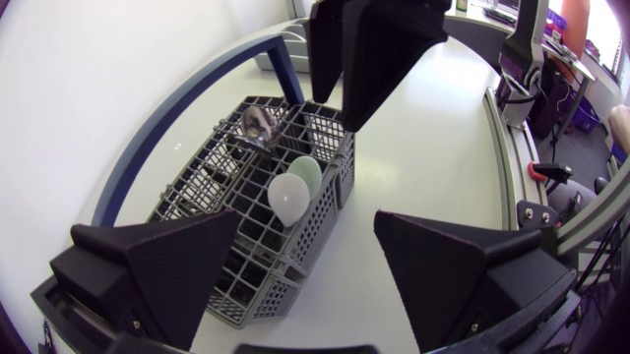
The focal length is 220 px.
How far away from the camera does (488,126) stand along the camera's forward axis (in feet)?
1.058

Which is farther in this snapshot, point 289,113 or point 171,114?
point 289,113

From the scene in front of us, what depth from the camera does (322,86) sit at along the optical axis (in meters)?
0.186

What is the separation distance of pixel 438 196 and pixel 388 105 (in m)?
0.199

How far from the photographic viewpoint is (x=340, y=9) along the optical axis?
0.149 metres

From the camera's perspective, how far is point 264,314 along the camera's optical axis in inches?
6.03

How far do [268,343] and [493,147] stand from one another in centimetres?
45.9

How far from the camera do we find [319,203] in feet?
0.652

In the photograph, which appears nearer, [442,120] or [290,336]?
[290,336]

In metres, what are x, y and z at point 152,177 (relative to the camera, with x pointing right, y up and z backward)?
(-0.325, -0.036, -0.391)

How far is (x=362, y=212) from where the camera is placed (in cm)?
27.9

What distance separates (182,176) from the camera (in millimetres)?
211

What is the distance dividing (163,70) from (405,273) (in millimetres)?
804

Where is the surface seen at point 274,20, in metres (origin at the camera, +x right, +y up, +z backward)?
(-0.176, 0.784, -1.061)

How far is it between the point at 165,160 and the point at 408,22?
48.4 centimetres

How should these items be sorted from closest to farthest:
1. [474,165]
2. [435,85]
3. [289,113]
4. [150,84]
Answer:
[289,113] → [474,165] → [435,85] → [150,84]

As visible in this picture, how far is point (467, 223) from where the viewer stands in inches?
9.24

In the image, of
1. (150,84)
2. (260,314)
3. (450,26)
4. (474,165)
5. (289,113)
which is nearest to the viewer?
(260,314)

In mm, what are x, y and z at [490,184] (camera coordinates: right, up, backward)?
(287, -37, -257)

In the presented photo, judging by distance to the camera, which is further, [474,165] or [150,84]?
[150,84]

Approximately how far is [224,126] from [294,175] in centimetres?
15.0

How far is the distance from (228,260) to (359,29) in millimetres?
176

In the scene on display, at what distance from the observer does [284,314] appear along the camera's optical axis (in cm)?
20.7
